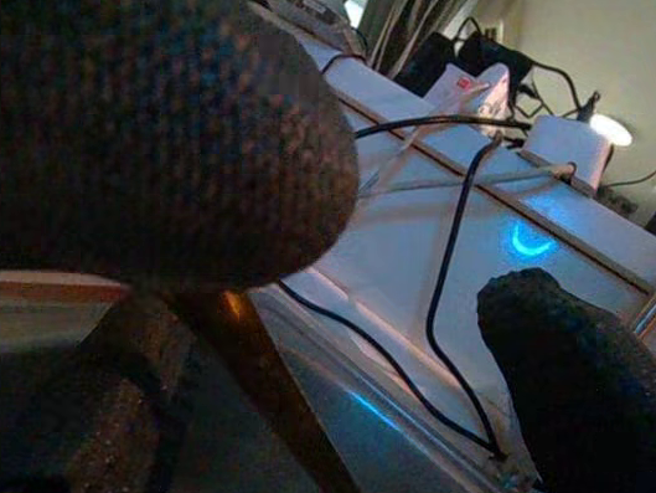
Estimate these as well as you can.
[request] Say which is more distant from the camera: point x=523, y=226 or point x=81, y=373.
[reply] Point x=523, y=226
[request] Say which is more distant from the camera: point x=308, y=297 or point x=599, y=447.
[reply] Point x=308, y=297
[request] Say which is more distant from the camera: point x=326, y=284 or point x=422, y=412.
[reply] Point x=326, y=284
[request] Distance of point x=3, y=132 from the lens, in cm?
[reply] 3.5 cm
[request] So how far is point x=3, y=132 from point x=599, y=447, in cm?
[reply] 7.5 cm
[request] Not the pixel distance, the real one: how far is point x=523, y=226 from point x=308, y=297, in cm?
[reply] 21.3 cm
